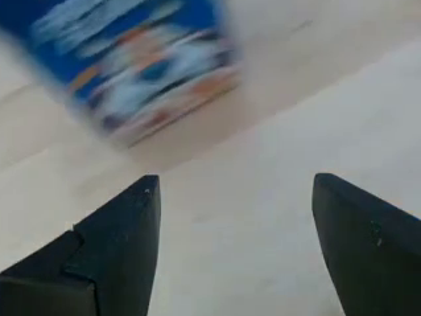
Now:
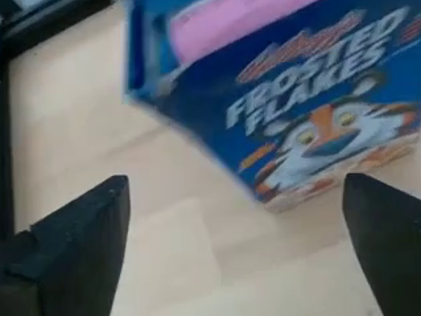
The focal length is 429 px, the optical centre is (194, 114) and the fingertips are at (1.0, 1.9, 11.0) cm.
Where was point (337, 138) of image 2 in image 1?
[156, 64]
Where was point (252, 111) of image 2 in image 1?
[60, 31]
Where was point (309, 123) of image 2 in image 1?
[123, 47]
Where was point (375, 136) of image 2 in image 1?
[193, 65]
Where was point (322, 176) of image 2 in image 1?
[156, 107]
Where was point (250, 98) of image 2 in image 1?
[53, 17]
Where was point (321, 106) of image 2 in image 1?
[128, 29]
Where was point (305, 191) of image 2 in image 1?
[146, 123]
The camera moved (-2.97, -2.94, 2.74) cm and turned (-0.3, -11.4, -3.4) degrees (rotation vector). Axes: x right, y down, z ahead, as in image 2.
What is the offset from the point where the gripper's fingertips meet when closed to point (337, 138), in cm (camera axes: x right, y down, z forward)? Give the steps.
Match in image 1: (156, 64)
Lens distortion: small
Without the rotation = (156, 64) rotated by (0.3, 11.4, 3.4) degrees = (245, 62)
Shift in x = 245 − 337 = -92 px
Pixels from centre = 245 − 194 = 51 px
Depth = (focal length × move right − pixels from centre × move ahead) ÷ shift = (429 × (-2.97) − 51 × 2.74) ÷ (-92) = (-1274.13 − 139.74) ÷ (-92) = -1413.87 ÷ (-92) = 15.4 cm
Right of the camera = (x − centre x) × depth ÷ focal length = (337 − 194) × 15.4 ÷ 429 = 5.1 cm
Down from the camera = (y − centre y) × depth ÷ focal length = (138 − 114) × 15.4 ÷ 429 = 0.9 cm
Offset = (right, down, depth) − fingertips = (5.1, 0.9, 15.4) − (1.0, 1.9, 11.0) = (4.1, -1.0, 4.4) cm
If I closed now, would that point be between the fingertips? no
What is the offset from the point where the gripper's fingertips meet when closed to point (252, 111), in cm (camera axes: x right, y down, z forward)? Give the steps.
Match in image 1: (60, 31)
Lens distortion: small
Without the rotation = (60, 31) rotated by (0.3, 11.4, 3.4) degrees = (154, 27)
Shift in x = 154 − 252 = -98 px
Pixels from centre = 154 − 194 = -40 px
Depth = (focal length × move right − pixels from centre × move ahead) ÷ shift = (429 × (-2.97) − (-40) × 2.74) ÷ (-98) = (-1274.13 − (-109.6)) ÷ (-98) = -1164.53 ÷ (-98) = 11.9 cm
Right of the camera = (x − centre x) × depth ÷ focal length = (252 − 194) × 11.9 ÷ 429 = 1.6 cm
Down from the camera = (y − centre y) × depth ÷ focal length = (111 − 114) × 11.9 ÷ 429 = -0.1 cm
Offset = (right, down, depth) − fingertips = (1.6, -0.1, 11.9) − (1.0, 1.9, 11.0) = (0.6, -2.0, 0.9) cm
If I closed now, would that point be between the fingertips? maybe
